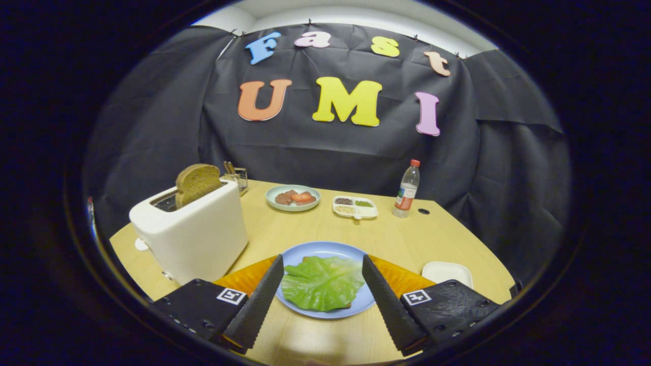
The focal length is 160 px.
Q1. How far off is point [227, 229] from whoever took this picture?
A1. 0.238 m.

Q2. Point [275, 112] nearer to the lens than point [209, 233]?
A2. No.

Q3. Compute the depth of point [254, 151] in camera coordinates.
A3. 0.811 m.

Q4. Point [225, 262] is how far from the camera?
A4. 0.216 m.

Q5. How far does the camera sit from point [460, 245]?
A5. 0.355 m.

